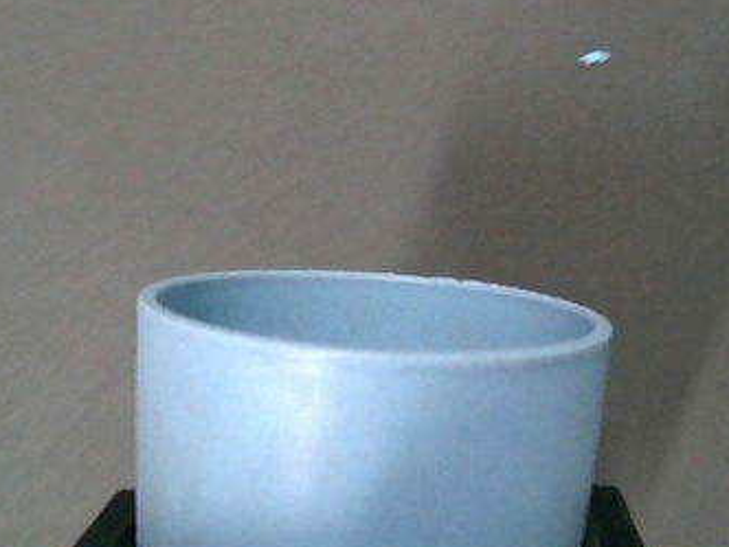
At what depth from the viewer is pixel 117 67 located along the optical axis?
25.1 cm

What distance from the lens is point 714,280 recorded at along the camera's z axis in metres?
0.24

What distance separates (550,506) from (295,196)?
0.15 meters

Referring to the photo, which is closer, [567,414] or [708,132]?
[567,414]

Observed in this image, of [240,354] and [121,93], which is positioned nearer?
[240,354]

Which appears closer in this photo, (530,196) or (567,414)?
(567,414)

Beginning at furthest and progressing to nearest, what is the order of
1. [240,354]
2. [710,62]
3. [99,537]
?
1. [710,62]
2. [99,537]
3. [240,354]

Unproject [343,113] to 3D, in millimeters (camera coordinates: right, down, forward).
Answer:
(-6, -47, 248)

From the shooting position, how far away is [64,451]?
0.864 ft

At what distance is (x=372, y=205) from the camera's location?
0.25m

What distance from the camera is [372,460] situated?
0.348ft

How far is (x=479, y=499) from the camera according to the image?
0.365ft

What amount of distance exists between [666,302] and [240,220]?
0.13m

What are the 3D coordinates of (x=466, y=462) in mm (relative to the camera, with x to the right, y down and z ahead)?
(13, 24, 109)

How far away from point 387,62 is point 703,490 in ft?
0.52

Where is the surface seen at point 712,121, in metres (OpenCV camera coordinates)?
(0.101, -0.044, 0.241)

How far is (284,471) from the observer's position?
10.8 cm

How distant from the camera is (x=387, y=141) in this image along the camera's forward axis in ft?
0.81

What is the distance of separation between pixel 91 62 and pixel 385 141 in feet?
0.30

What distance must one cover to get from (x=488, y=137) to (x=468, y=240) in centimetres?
3.1

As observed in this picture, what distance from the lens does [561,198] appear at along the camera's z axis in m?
0.25

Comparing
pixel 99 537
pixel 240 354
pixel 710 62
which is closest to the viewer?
pixel 240 354
